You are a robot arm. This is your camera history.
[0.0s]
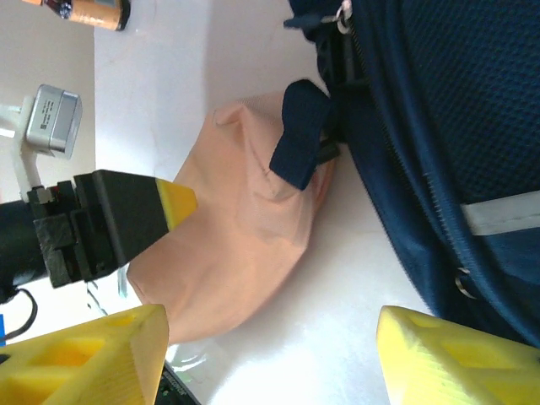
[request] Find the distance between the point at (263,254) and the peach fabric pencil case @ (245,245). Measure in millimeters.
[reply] 14 millimeters
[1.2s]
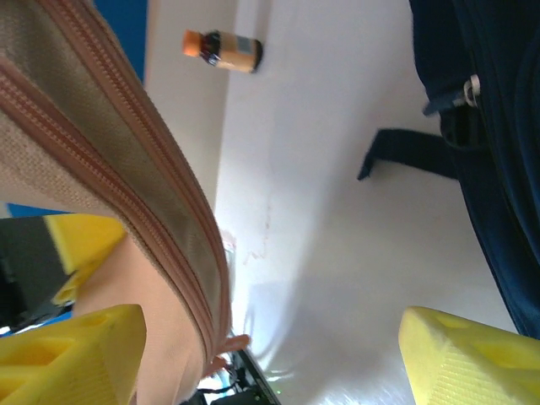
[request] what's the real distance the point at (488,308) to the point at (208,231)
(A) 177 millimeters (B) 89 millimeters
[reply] A
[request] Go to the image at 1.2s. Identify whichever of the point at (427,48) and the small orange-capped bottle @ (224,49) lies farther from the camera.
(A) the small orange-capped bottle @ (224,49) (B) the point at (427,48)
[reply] A
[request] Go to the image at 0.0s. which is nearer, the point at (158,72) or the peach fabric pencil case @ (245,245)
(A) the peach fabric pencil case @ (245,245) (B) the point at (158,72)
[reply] A
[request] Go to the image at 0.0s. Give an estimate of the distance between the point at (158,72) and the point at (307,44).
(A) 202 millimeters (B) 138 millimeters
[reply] A
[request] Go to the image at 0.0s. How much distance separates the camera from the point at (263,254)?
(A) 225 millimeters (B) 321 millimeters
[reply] A
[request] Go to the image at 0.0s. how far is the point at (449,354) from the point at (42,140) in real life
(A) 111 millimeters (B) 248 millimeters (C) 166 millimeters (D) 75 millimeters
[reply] B
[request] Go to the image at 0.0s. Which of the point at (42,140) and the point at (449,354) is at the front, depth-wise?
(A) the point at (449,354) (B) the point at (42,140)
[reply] A
